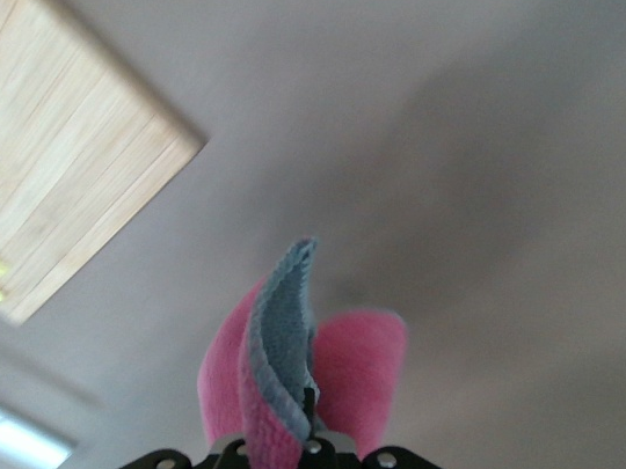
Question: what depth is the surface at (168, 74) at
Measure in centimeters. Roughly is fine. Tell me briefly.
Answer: The camera is separated from the surface at (168, 74) by 34 centimetres.

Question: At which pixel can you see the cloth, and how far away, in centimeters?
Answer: (351, 359), 21 centimetres

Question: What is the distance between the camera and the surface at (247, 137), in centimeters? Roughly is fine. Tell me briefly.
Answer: Relative to the camera, the surface at (247, 137) sits at a depth of 35 centimetres.

